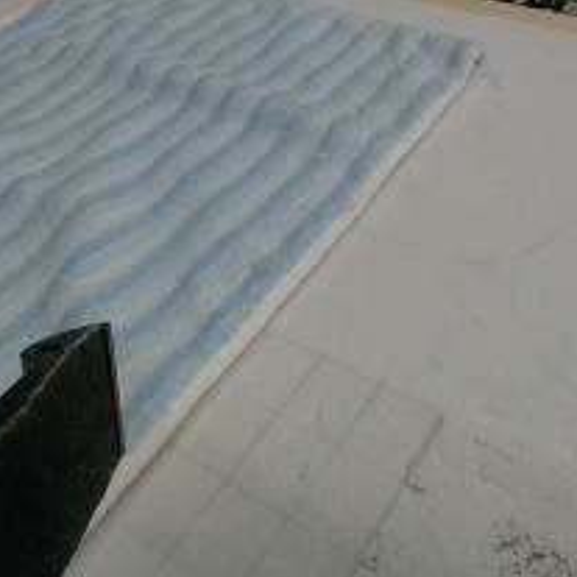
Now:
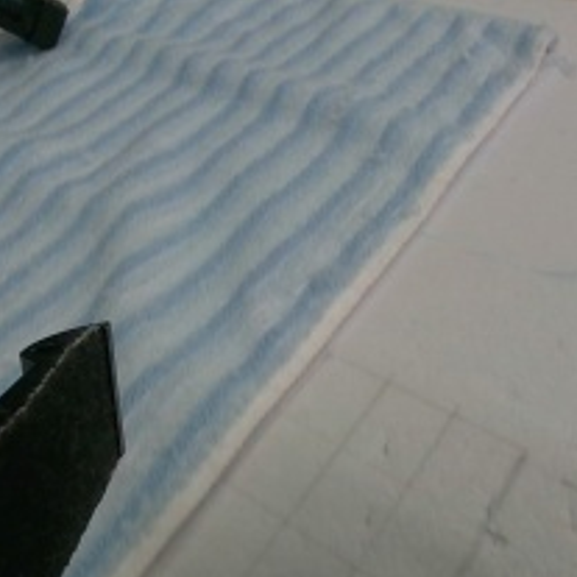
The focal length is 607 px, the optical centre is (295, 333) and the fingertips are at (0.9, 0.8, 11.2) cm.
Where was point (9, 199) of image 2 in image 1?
out of view
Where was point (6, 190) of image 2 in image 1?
out of view
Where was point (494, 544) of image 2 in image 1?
[412, 494]
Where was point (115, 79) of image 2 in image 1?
[70, 82]
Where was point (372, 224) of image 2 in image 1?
[311, 217]
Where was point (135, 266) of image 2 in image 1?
[88, 254]
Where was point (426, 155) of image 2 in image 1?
[363, 156]
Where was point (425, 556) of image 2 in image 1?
[351, 506]
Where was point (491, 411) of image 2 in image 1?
[414, 381]
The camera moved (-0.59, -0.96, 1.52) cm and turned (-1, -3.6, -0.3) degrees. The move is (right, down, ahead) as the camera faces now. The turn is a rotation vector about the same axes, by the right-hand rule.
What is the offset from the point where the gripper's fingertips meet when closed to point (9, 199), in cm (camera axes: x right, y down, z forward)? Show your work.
In image 1: out of view, so can't triangulate
Depth by eye ≈ 23.4 cm
Right of the camera = (x - centre x) × depth / focal length = (9 - 295) × 23.4 / 607 = -11.0 cm
Down from the camera = (y - centre y) × depth / focal length = (199 - 333) × 23.4 / 607 = -5.2 cm
Offset = (right, down, depth) - fingertips = (-11.0, -5.2, 23.4) - (0.9, 0.8, 11.2) = (-11.9, -6.0, 12.2) cm
Between the fingers? no
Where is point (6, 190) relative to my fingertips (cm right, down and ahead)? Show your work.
In image 1: out of view, so can't triangulate
Depth by eye ≈ 23.8 cm
Right of the camera = (x - centre x) × depth / focal length = (6 - 295) × 23.8 / 607 = -11.3 cm
Down from the camera = (y - centre y) × depth / focal length = (190 - 333) × 23.8 / 607 = -5.6 cm
Offset = (right, down, depth) - fingertips = (-11.3, -5.6, 23.8) - (0.9, 0.8, 11.2) = (-12.2, -6.4, 12.6) cm
Between the fingers? no
